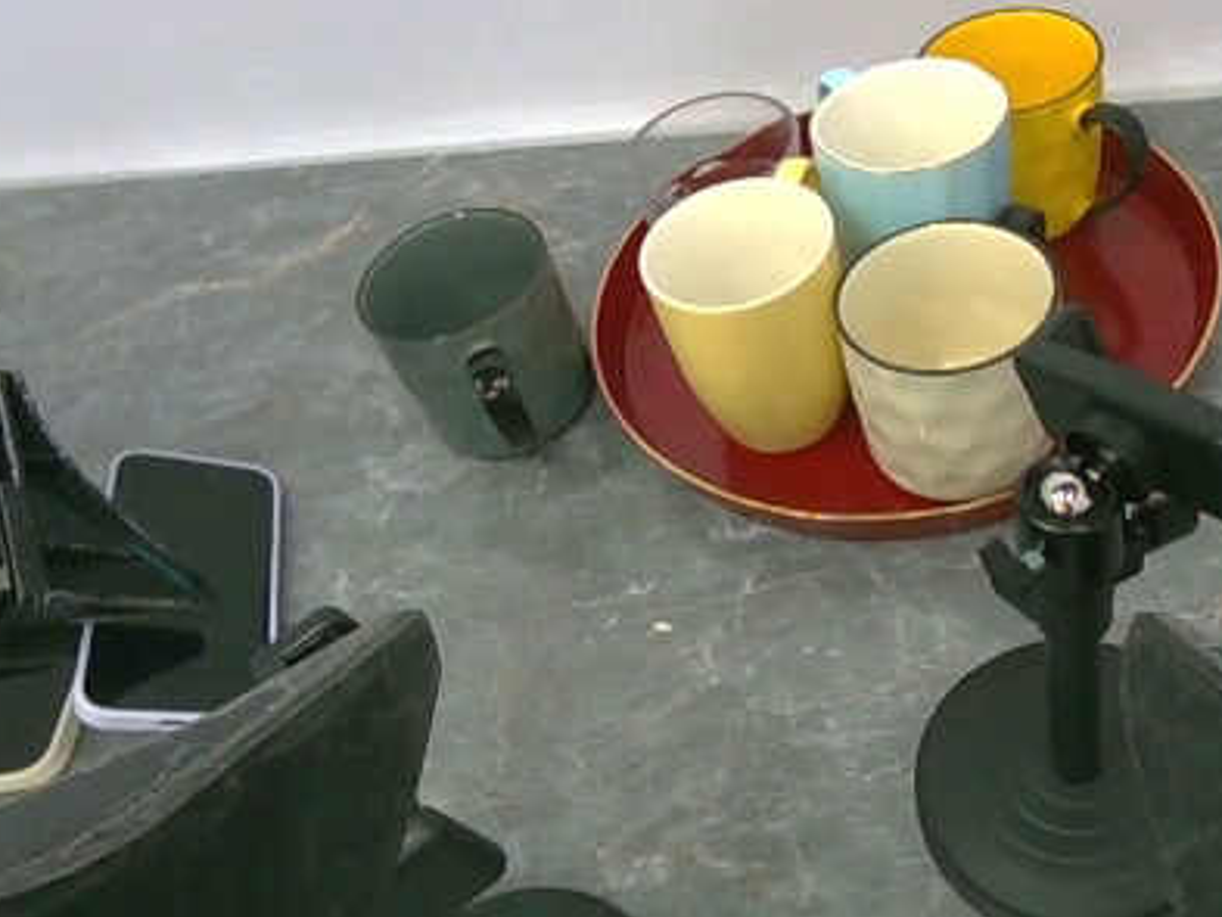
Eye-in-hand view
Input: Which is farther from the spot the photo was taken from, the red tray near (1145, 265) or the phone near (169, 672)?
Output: red tray
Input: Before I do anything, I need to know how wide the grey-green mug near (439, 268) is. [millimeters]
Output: 82
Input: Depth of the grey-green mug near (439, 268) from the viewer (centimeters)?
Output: 58.0
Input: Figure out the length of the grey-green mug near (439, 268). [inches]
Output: 4.7
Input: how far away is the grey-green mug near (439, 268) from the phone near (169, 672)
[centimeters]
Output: 21.7
